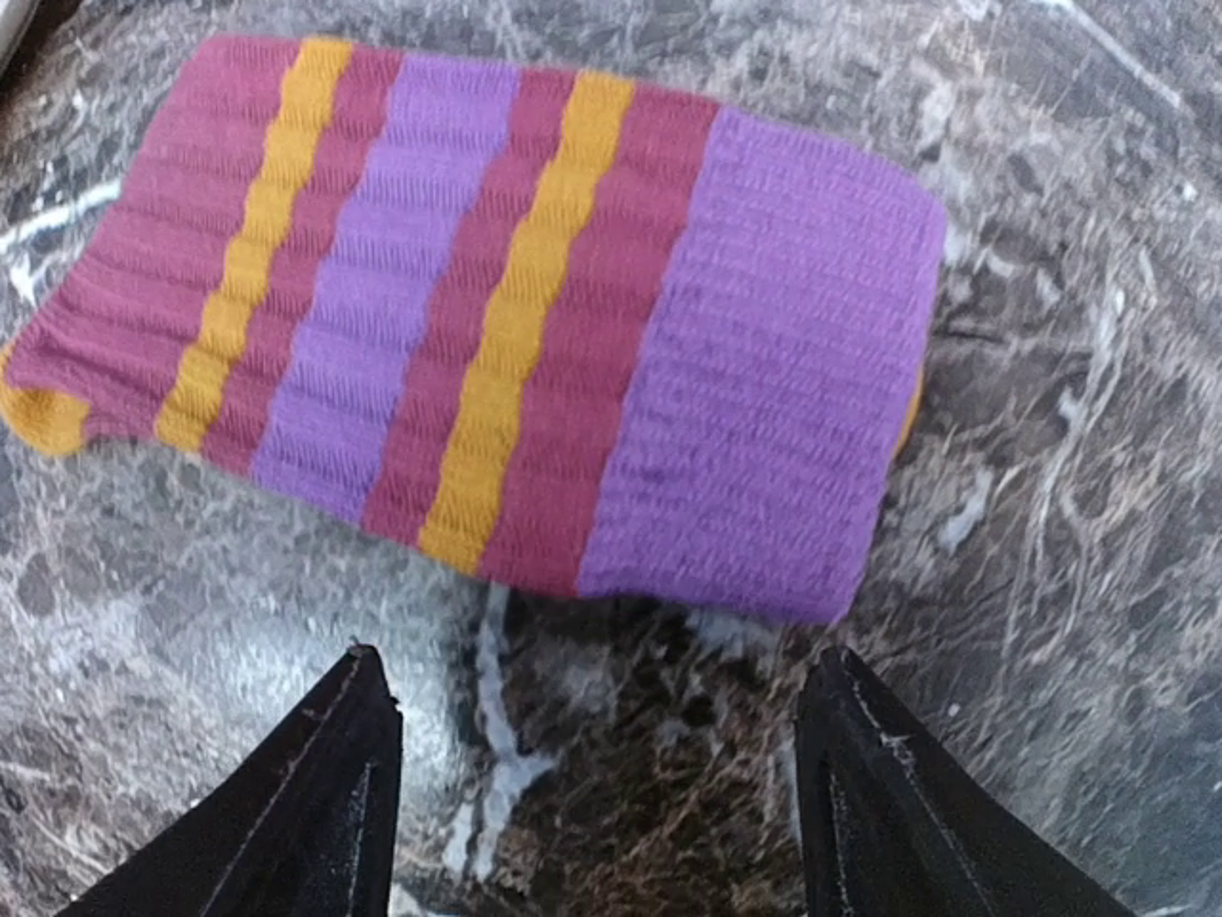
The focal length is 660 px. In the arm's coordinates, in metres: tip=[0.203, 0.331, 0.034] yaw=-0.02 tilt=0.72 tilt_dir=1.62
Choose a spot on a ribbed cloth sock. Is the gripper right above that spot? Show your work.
Ribbed cloth sock: pixel (579, 333)
Where the gripper would land: (610, 660)
Gap right in the picture ≈ -0.004 m
Gap up in the picture ≈ 0.050 m
Picture right, in the arm's axes = (cos(yaw), sin(yaw)) = (cos(-0.02), sin(-0.02)) = (1.000, -0.020)
Picture up, in the arm's axes = (-sin(yaw), cos(yaw)) = (0.020, 1.000)
Move = gap right × picture right + gap up × picture up = -0.004 × (1.000, -0.020) + 0.050 × (0.020, 1.000) = (-0.003, 0.050) m
New position = tip + move = (0.203, 0.331) + (-0.003, 0.050) = (0.200, 0.381) m
Length of the move = √((-0.003)² + 0.050²) = 0.050 m
Lined up (within 0.02 m)? 0.050 ≥ 0.02, so no
